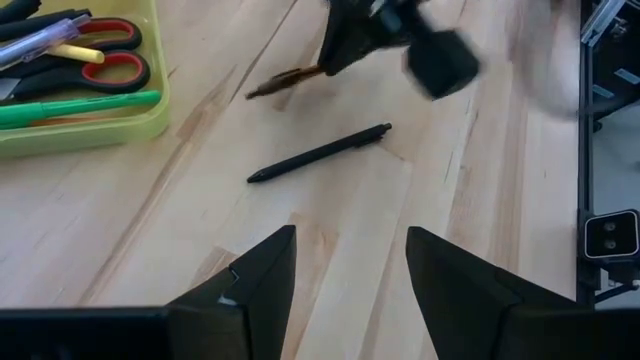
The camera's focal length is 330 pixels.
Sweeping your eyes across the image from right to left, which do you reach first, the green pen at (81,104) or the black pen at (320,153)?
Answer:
the black pen
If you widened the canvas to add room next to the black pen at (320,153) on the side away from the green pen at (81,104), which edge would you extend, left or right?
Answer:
right
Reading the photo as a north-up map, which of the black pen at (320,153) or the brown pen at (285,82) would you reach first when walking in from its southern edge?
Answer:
the black pen
